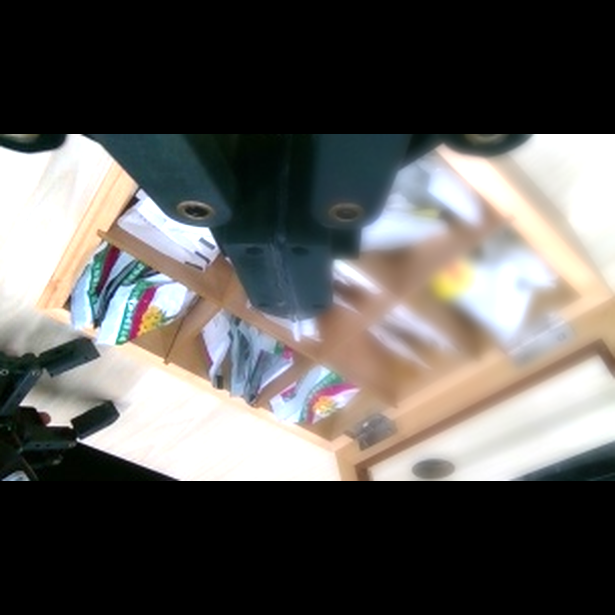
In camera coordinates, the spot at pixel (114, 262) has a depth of 25.5 centimetres.
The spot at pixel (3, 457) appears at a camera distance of 34.9 centimetres.
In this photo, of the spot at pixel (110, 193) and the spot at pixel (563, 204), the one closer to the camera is the spot at pixel (110, 193).
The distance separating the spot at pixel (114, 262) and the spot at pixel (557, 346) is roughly 25.4 centimetres.
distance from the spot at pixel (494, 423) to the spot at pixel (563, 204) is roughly 14.4 centimetres
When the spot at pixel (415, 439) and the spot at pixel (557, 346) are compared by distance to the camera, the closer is the spot at pixel (557, 346).
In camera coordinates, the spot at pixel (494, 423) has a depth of 26.4 centimetres.
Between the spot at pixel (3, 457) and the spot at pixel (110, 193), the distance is 26.1 centimetres.
